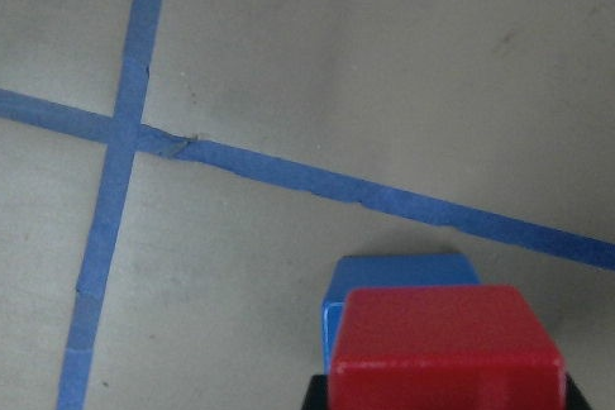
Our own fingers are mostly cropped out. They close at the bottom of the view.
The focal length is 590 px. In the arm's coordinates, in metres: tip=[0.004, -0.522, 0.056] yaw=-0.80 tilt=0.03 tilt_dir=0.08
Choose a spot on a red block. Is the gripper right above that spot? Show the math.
Red block: pixel (447, 382)
Spot straight below the gripper: (438, 404)
Gap right in the picture ≈ 0.000 m
Gap up in the picture ≈ 0.017 m
Picture right, in the arm's axes = (cos(yaw), sin(yaw)) = (cos(-0.80), sin(-0.80)) = (0.697, -0.717)
Picture up, in the arm's axes = (-sin(yaw), cos(yaw)) = (0.717, 0.697)
Move = gap right × picture right + gap up × picture up = 0.000 × (0.697, -0.717) + 0.017 × (0.717, 0.697) = (0.012, 0.012) m
Goal = tip + move = (0.004, -0.522) + (0.012, 0.012) = (0.016, -0.510) m
Distance to move = √(0.012² + 0.012²) = 0.017 m
Lined up (within 0.02 m)? 0.017 < 0.02, so yes
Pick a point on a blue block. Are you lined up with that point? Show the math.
Blue block: pixel (441, 268)
Spot straight below the gripper: (438, 404)
Gap right in the picture ≈ 0.006 m
Gap up in the picture ≈ 0.028 m
Picture right, in the arm's axes = (cos(yaw), sin(yaw)) = (cos(-0.80), sin(-0.80)) = (0.697, -0.717)
Picture up, in the arm's axes = (-sin(yaw), cos(yaw)) = (0.717, 0.697)
Move = gap right × picture right + gap up × picture up = 0.006 × (0.697, -0.717) + 0.028 × (0.717, 0.697) = (0.024, 0.015) m
Goal = tip + move = (0.004, -0.522) + (0.024, 0.015) = (0.028, -0.507) m
Distance to move = √(0.024² + 0.015²) = 0.028 m
Lined up (within 0.02 m)? 0.028 ≥ 0.02, so no
